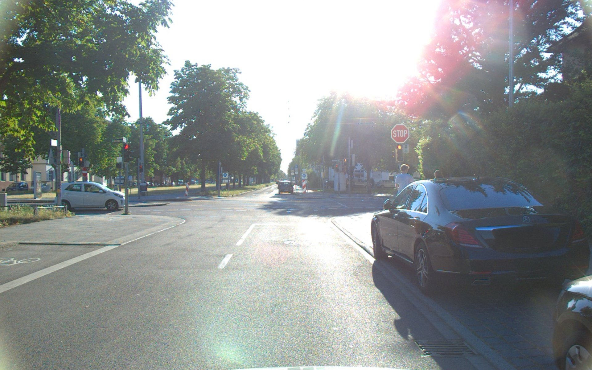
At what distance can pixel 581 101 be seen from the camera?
32.5 feet

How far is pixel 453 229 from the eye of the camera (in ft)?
19.8

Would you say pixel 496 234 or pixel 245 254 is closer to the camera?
pixel 496 234

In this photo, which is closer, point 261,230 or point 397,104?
point 261,230

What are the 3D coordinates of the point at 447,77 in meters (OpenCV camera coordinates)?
(5.36, -3.64, 18.17)

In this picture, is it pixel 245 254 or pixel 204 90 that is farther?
pixel 204 90

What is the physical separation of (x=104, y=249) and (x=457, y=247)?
7.49m

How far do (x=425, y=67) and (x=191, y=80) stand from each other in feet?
118

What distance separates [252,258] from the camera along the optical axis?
9465 millimetres

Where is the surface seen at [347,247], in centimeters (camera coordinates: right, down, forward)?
(106, 142, 1133)

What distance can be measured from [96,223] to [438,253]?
41.8 ft

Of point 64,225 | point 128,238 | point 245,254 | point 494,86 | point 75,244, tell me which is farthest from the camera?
point 494,86

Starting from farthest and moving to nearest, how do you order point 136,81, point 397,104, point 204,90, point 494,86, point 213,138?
1. point 204,90
2. point 213,138
3. point 397,104
4. point 494,86
5. point 136,81

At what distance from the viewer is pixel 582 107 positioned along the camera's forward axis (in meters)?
9.90

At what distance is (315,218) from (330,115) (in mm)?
40168

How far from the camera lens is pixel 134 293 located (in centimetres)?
653

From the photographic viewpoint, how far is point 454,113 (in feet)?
68.2

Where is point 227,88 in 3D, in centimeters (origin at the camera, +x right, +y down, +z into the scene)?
(-925, -1121, 6239)

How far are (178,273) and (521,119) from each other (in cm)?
945

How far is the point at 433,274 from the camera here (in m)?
6.45

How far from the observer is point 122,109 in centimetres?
1676

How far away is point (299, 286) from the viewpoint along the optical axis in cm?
721

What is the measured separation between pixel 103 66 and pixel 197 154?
3584cm
